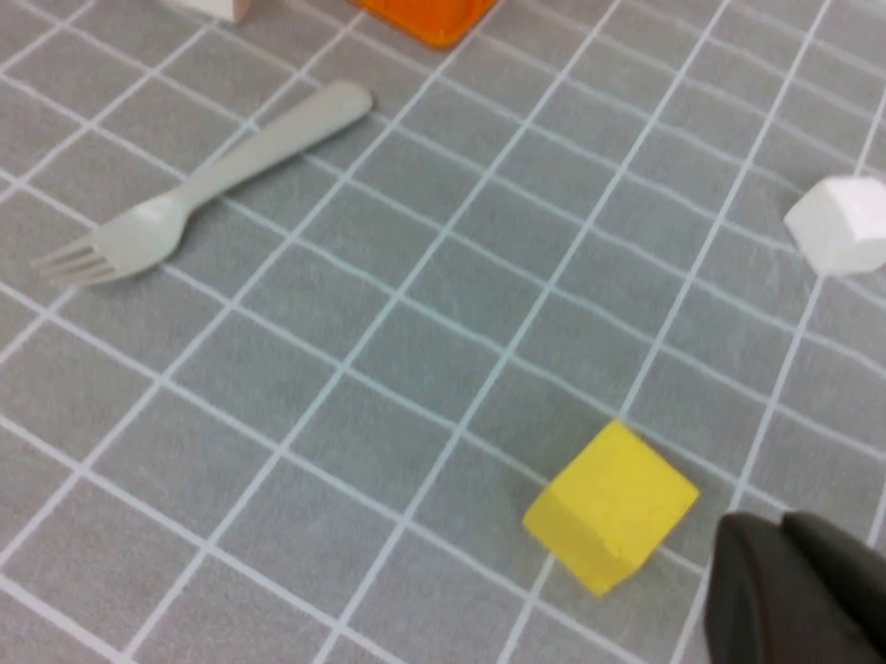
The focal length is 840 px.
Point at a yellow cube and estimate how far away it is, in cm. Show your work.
Position in the image: (613, 504)
Endpoints: (561, 562), (658, 455)
Apparent size = √((658 - 561)² + (562 - 455)²) = 144 px
Real size ≈ 4.5 cm
Depth = focal length · real size / apparent size = 840 · 4.5 / 144 = 26.2 cm
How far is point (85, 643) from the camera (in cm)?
23.2
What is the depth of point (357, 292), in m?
0.306
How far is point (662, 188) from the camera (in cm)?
35.8
